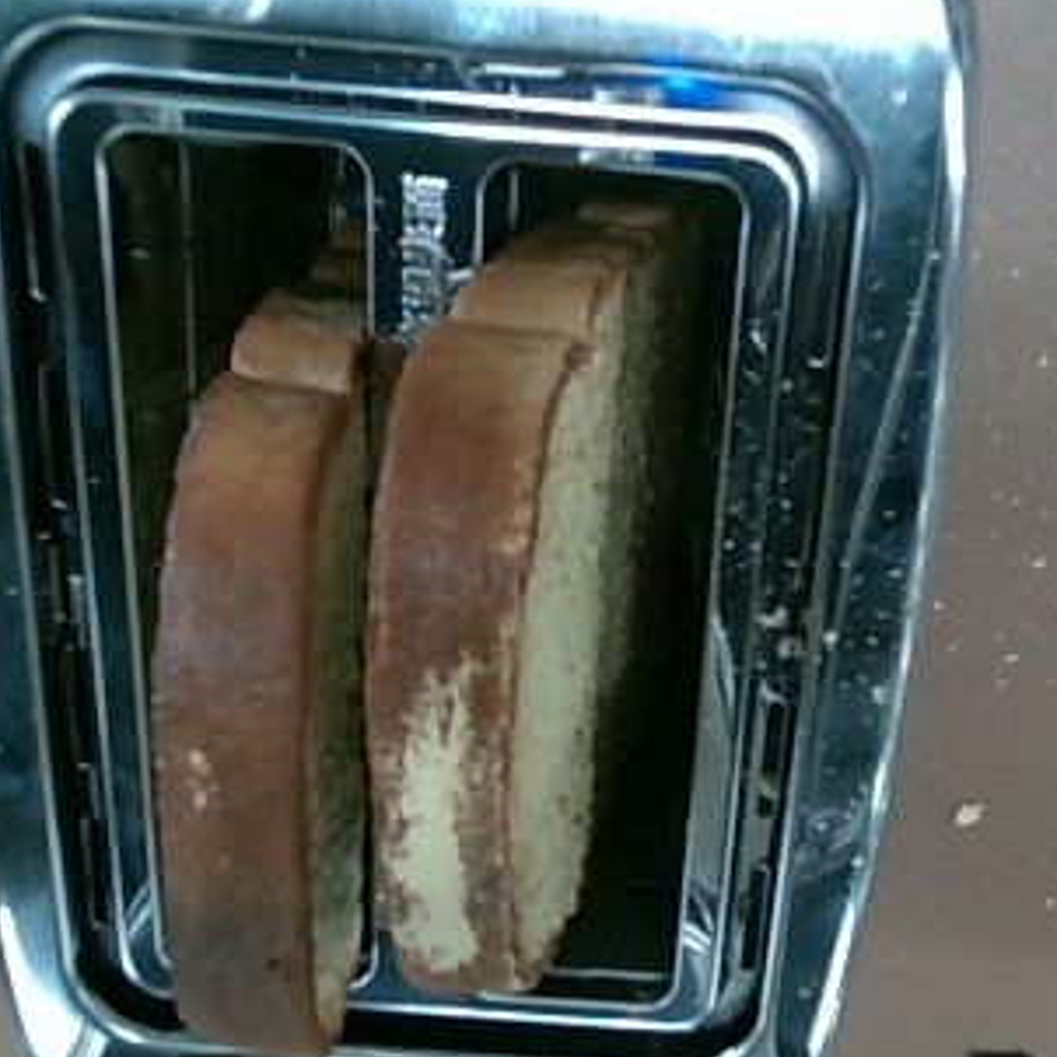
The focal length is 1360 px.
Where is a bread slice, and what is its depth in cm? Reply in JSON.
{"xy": [257, 638], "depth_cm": 16.3}
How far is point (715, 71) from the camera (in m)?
0.178
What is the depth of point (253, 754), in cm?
16.4
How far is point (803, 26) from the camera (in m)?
0.176
